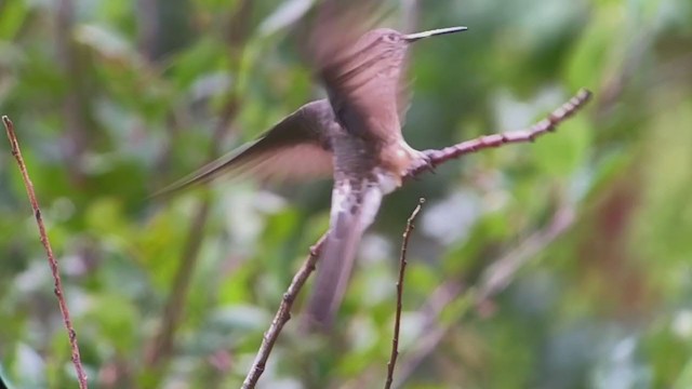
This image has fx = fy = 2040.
Work out how far the bird's brown body is from the camera's viewpoint. I need it in metres.
That's 1.182 m.
Would you say the spot at column 624, row 57 or the spot at column 378, row 123 is farther from the camera?
The spot at column 624, row 57, by depth.
Checking: how far is the spot at column 243, row 166 from my camera right now? I need it in metres.
Approximately 1.192 m.
I want to know how far the spot at column 386, row 0 is from the camera. I need it in metres.
The camera is 1.064 m from the spot at column 386, row 0.
So how far is the bird's brown body at column 341, row 144 from the spot at column 378, row 123? I need it in metres.
About 0.046 m.
The spot at column 243, row 166 and the spot at column 386, row 0: distance? I need it in metres.
~0.174 m
